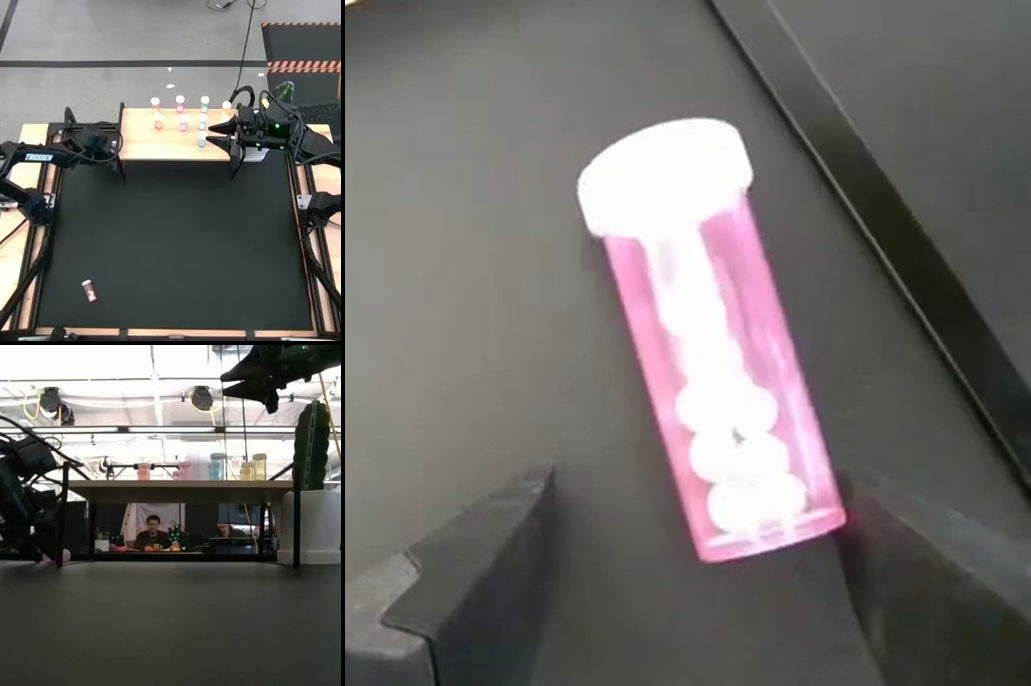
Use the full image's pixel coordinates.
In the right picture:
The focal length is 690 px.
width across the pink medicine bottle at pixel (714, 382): 23mm.
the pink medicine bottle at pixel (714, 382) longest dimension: 66mm.
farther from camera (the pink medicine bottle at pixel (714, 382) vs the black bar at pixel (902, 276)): The black bar.
